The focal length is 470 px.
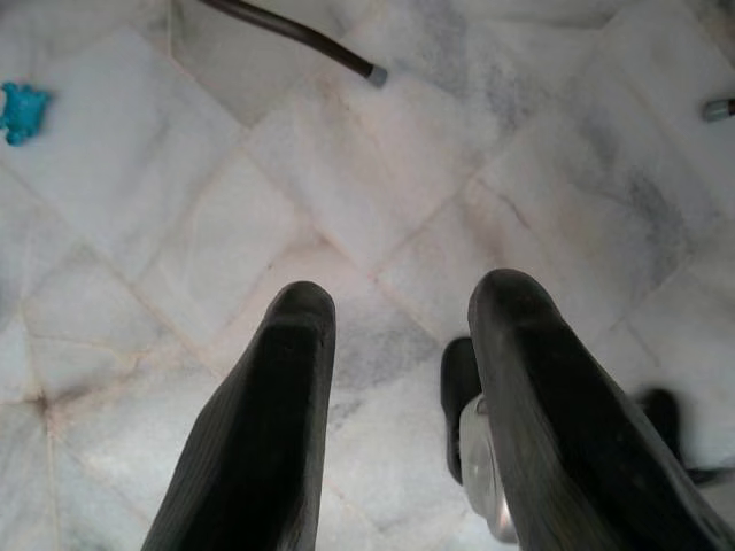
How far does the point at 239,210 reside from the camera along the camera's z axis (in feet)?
2.27

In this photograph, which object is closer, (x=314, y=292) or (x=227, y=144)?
(x=314, y=292)

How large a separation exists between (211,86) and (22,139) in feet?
1.03

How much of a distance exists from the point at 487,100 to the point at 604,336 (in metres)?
0.37

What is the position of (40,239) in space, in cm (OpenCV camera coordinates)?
(-51.4, -5.6, 72.3)

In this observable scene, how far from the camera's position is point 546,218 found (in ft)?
2.15

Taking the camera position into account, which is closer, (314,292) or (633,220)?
(314,292)

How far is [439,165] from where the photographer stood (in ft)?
2.20

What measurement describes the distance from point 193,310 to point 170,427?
17.7 centimetres

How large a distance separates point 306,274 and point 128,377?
1.024 ft

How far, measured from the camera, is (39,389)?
2.330ft

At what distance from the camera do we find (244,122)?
2.286ft

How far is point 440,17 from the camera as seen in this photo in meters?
0.68

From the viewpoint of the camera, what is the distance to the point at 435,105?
674mm

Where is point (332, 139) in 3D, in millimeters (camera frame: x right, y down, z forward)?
(-55, -199, 684)

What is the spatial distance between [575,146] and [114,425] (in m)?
0.79

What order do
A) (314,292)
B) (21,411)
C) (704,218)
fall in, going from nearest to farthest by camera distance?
(314,292)
(704,218)
(21,411)

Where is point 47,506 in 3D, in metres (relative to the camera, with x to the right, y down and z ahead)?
(-0.487, 0.351, 0.702)

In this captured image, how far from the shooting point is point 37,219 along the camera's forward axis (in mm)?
725

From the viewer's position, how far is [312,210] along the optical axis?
682mm

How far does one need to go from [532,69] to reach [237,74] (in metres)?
0.43

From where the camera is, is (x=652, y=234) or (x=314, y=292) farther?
(x=652, y=234)

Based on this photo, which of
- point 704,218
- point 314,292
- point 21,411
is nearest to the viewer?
point 314,292
